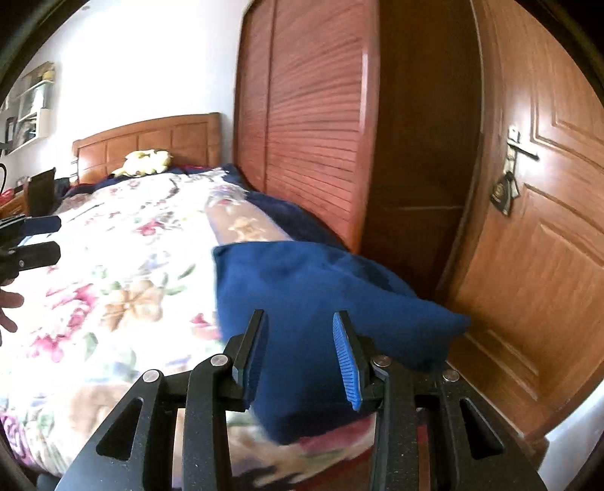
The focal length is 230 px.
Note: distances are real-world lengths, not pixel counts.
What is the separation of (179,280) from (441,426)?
519 mm

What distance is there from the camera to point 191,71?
138.6cm

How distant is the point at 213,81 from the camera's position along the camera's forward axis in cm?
152.6

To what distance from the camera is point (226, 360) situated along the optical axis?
7.8 cm

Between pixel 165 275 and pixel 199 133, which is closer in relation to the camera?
pixel 165 275

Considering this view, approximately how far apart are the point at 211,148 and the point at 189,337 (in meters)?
1.928

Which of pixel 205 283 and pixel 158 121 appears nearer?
pixel 205 283

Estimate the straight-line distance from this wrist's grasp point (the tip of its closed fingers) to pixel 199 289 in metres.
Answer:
0.368

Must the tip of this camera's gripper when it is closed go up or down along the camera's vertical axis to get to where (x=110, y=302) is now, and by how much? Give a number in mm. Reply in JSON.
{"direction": "down", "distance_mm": 65}

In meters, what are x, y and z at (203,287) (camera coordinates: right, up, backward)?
(-0.195, -0.060, -0.437)

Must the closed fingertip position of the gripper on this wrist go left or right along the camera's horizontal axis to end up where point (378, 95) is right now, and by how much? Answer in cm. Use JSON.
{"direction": "right", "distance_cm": 13.3}

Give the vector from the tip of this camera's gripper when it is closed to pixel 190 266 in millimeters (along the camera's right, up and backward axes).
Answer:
(-263, 16, -380)

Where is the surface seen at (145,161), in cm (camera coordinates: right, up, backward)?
(-120.2, 74.1, -139.5)

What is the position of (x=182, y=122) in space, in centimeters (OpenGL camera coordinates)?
(-101.2, 115.1, -155.1)

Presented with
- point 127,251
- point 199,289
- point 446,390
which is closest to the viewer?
point 446,390

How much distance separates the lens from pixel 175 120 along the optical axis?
1.516 meters

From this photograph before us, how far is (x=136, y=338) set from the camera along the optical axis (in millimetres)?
310

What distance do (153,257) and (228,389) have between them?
2.070ft

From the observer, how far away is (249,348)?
0.087m

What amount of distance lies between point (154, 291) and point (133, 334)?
0.132 metres

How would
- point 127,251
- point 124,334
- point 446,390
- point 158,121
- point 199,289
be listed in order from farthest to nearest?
point 158,121, point 127,251, point 199,289, point 124,334, point 446,390

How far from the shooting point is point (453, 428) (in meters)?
0.045

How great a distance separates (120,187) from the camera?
50.63 inches

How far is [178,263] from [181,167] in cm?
152.9

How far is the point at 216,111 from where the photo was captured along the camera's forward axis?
1681 millimetres

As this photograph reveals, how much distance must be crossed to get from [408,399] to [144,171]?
1.944 meters

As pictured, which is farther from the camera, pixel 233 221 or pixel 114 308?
pixel 233 221
